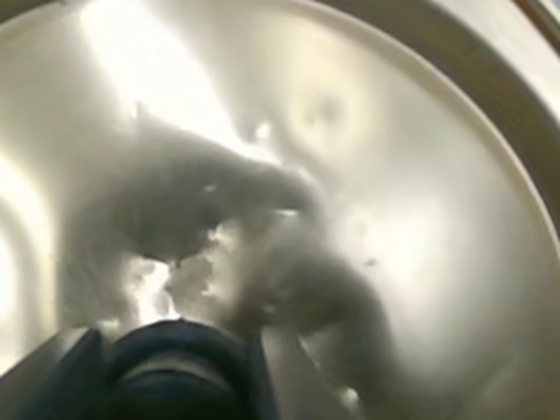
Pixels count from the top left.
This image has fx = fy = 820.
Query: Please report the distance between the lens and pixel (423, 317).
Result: Approx. 14.3cm
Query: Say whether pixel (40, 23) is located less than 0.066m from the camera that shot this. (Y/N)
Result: N
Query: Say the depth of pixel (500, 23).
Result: Approx. 13.6cm
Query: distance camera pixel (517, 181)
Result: Approx. 14.5cm
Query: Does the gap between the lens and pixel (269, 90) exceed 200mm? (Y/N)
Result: N
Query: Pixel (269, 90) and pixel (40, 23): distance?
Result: Approx. 4.2cm
